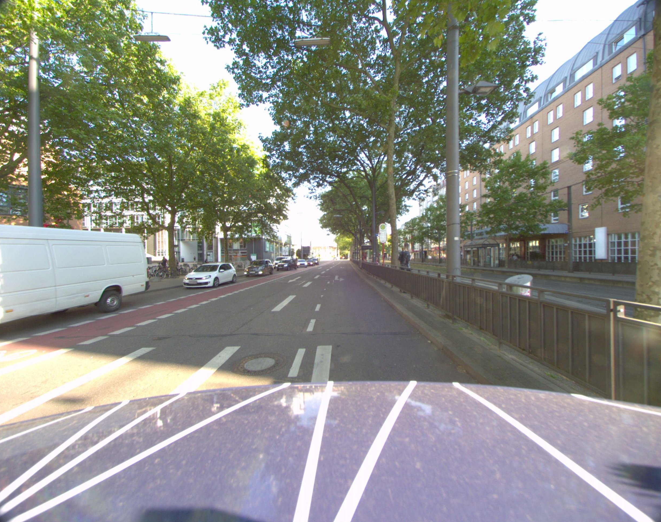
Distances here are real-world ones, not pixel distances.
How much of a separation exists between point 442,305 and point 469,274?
19.6 meters

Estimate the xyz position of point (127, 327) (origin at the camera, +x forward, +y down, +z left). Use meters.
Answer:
(6.50, 1.76, 5.40)

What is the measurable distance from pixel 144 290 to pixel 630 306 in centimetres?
1681

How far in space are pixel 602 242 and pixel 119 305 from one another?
41889 mm

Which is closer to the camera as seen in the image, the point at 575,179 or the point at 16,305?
the point at 16,305

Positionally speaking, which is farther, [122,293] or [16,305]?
[122,293]

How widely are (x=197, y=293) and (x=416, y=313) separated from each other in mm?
11274

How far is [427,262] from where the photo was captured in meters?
44.2

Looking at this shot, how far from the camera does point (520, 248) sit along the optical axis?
40.1 meters

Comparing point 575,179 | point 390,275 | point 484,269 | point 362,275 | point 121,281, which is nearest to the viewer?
point 121,281

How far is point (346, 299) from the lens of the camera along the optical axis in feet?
31.9

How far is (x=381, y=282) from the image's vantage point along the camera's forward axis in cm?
1323

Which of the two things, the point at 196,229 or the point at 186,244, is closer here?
the point at 196,229

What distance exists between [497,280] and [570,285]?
143 inches

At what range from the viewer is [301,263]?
140 feet

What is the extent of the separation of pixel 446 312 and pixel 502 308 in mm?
1875

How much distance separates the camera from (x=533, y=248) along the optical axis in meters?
37.4

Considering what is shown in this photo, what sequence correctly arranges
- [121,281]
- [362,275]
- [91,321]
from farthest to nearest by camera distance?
[362,275] → [121,281] → [91,321]

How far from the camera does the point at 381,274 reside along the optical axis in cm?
1300

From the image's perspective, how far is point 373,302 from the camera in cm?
879

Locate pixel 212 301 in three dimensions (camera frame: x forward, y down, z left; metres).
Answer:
(10.26, 1.68, 4.95)

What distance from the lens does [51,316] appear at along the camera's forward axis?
20.2 feet

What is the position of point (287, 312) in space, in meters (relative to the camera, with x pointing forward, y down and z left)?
(7.65, 1.61, 1.35)
